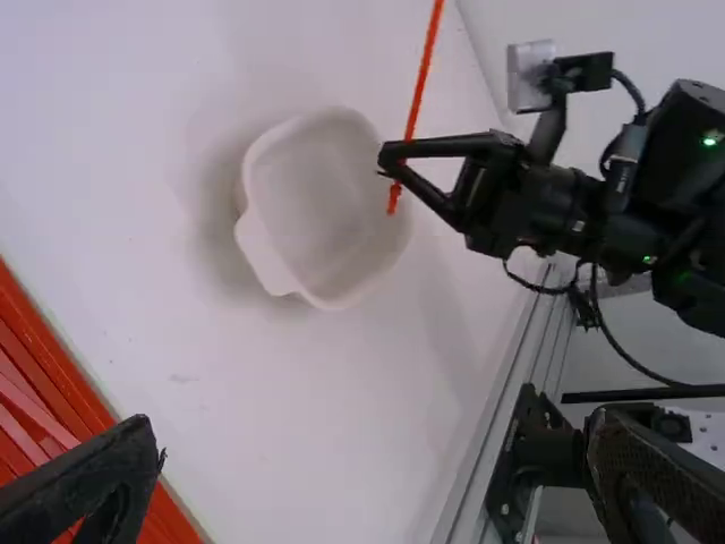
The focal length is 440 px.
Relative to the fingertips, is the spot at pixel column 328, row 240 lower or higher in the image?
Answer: Higher
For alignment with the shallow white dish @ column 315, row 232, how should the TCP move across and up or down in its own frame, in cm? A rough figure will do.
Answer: Left: 5 centimeters, then down: 6 centimeters
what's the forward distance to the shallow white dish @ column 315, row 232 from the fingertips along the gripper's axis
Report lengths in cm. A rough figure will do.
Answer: 30 centimeters
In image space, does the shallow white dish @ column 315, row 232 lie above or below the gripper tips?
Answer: Above
